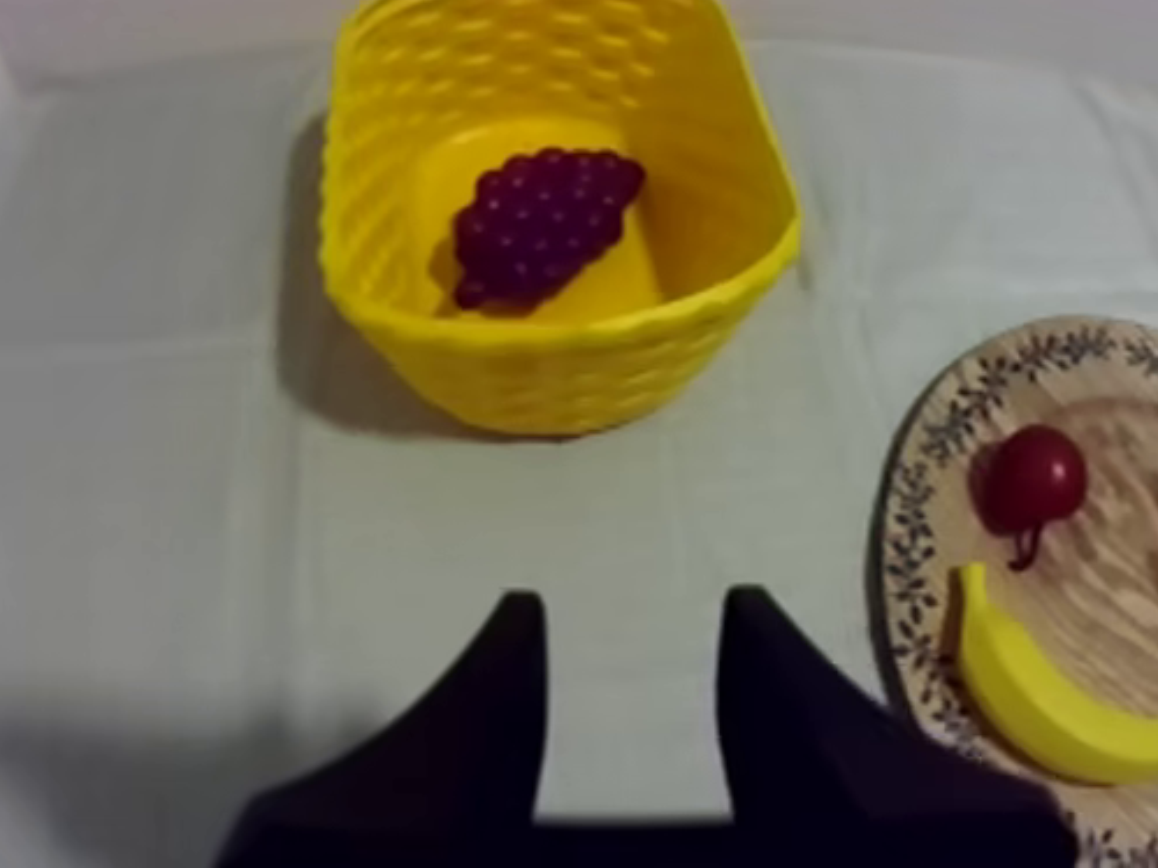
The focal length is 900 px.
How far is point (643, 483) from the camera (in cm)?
41.5
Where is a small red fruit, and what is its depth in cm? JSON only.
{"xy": [1036, 479], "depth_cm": 38.3}
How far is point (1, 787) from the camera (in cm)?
32.1
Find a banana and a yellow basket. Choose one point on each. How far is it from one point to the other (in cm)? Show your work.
Banana: at (1050, 706), depth ~ 33.3 cm
Yellow basket: at (551, 379), depth ~ 35.2 cm
Gap across the image ~ 24.8 cm
Depth gap = 35.2 - 33.3 = 1.9 cm
Distance = sqrt(gap across the image**2 + depth gap**2) = sqrt(24.8**2 + 1.9**2) = 24.9 cm
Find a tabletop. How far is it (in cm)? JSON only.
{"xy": [112, 530], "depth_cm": 38.4}
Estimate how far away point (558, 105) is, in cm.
49.9
